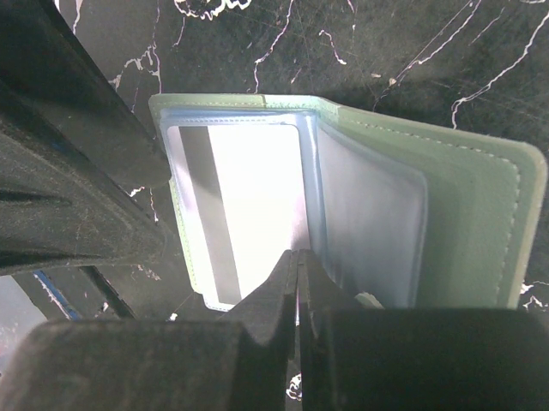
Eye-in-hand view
[request] Compare the depth of the point at <9, 162> and the point at <223, 151>. Which is farther?
[reply] the point at <223, 151>
[request] Can you tell how far the point at <358, 276> is from the camera in inches? No need to be exact.
[reply] 5 in
[request] Which is further into the scene, the point at <100, 225> or the point at <159, 218>?
[reply] the point at <159, 218>
[request] Is the point at <331, 175> out past 3 in from the camera?
[reply] yes
[request] How far is the point at <159, 218> located from the point at <100, 225> in inches? No need to be exact.
[reply] 4 in
[request] What's the depth of the point at <319, 139> in this frame in inches? No need to be exact.
[reply] 5 in
